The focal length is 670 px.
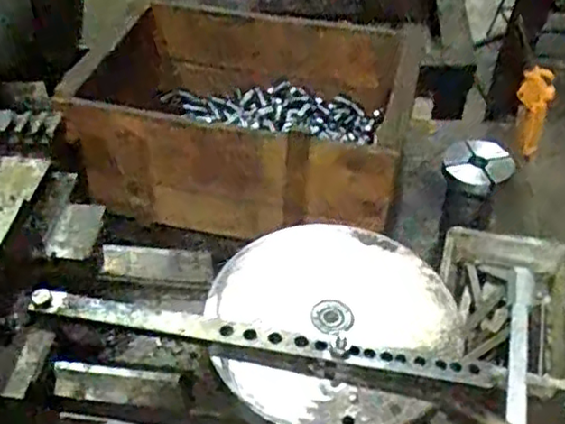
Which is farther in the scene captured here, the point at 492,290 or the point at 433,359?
the point at 492,290

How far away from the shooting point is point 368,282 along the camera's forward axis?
52.8 cm

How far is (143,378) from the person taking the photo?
1.571ft

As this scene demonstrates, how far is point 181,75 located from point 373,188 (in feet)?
1.151

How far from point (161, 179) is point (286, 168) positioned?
0.478 ft

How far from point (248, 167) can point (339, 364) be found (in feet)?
0.893

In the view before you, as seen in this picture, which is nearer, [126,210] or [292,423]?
[292,423]

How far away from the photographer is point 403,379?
460mm

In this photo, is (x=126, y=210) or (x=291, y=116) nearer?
(x=126, y=210)

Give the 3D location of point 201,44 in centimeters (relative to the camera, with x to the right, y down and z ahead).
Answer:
(-10.2, -21.1, 83.8)

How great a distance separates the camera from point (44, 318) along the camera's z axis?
489 millimetres

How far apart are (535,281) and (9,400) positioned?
0.512 meters

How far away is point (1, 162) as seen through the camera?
23.18 inches

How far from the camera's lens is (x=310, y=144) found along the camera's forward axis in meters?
0.604

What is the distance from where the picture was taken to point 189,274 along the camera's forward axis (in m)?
0.565

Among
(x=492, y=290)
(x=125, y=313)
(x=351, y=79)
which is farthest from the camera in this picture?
(x=351, y=79)

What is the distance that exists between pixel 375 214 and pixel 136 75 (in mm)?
390

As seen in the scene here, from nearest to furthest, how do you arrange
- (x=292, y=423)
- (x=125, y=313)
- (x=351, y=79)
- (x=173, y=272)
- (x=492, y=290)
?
(x=292, y=423), (x=125, y=313), (x=173, y=272), (x=492, y=290), (x=351, y=79)

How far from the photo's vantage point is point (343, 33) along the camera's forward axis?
78.9 centimetres

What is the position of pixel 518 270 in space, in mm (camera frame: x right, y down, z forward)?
(239, 59, 689)

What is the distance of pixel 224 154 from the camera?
0.679 m

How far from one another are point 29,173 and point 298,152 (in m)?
0.248

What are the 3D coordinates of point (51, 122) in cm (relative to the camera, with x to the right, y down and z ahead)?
(-21.4, -8.4, 61.2)
